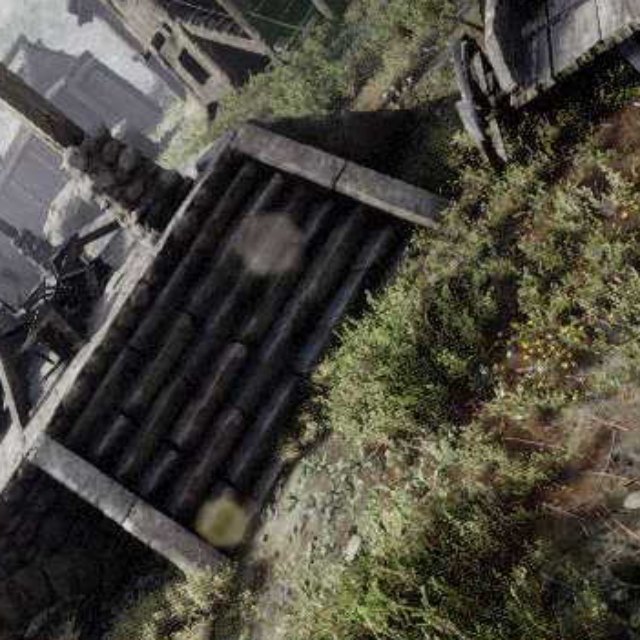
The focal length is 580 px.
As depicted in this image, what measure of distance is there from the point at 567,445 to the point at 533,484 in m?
0.26

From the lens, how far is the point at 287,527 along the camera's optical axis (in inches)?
173

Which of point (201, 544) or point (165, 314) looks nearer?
point (201, 544)

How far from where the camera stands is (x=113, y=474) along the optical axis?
5.24 meters

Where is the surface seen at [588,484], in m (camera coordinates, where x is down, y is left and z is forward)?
(0.84, -1.31, 3.01)

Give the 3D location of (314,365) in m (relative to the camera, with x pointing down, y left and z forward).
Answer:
(0.43, 0.08, 5.24)

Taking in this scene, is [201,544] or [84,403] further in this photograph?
[84,403]

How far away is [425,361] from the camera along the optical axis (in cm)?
415

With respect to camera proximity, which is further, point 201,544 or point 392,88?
point 392,88

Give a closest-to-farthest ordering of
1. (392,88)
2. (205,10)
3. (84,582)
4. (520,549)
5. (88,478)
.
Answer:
1. (520,549)
2. (88,478)
3. (84,582)
4. (392,88)
5. (205,10)

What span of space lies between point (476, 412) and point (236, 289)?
2.66 meters

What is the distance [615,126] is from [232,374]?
344 centimetres

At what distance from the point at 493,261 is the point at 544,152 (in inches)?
41.5

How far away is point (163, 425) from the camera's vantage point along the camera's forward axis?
5.20 m

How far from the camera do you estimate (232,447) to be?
5.10m

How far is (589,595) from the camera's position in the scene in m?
2.66

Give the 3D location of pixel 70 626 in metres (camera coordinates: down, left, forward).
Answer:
(3.51, 2.86, 5.96)

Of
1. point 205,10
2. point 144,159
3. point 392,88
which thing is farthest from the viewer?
point 205,10

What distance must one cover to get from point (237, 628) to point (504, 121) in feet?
15.4

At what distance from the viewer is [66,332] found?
20.9 ft

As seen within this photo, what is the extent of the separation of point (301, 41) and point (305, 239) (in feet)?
33.1

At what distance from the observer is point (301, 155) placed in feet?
19.5

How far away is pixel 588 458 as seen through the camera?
311 cm
